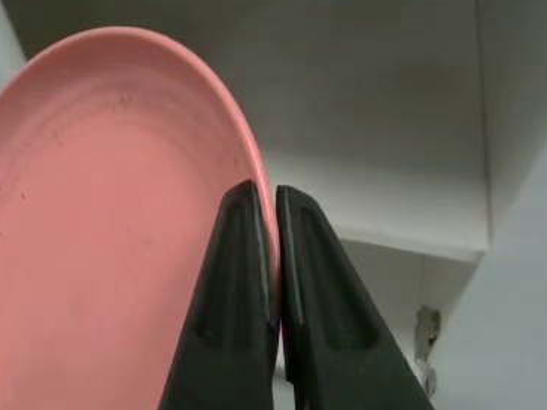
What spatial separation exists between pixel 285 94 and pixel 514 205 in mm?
308

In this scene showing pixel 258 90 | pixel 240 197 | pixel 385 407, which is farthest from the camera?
pixel 258 90

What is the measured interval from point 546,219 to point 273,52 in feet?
1.394

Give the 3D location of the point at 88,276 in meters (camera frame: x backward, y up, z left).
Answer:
(-0.161, -0.024, 0.063)

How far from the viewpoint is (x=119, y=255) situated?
15.6cm

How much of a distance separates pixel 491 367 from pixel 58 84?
324mm

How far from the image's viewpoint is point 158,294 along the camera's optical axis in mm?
145

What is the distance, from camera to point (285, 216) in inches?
4.24

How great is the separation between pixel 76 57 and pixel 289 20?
1.838ft

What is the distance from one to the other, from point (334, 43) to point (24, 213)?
0.535 m

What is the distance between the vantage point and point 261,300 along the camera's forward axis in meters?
0.088

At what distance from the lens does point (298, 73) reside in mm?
597

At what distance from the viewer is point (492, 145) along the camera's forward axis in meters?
0.423

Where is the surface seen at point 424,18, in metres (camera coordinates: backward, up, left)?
(-0.660, 0.244, -0.194)

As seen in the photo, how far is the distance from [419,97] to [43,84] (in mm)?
469

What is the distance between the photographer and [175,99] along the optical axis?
0.147 meters

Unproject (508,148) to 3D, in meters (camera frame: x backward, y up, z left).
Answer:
(-0.370, 0.041, -0.170)

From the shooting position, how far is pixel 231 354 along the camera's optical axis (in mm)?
77

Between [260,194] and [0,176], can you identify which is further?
[0,176]

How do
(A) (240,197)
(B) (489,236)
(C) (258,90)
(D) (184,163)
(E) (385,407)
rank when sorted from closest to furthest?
1. (E) (385,407)
2. (A) (240,197)
3. (D) (184,163)
4. (B) (489,236)
5. (C) (258,90)

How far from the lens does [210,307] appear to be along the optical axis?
84 mm

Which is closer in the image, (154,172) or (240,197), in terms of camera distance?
(240,197)

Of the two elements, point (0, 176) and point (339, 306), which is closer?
point (339, 306)
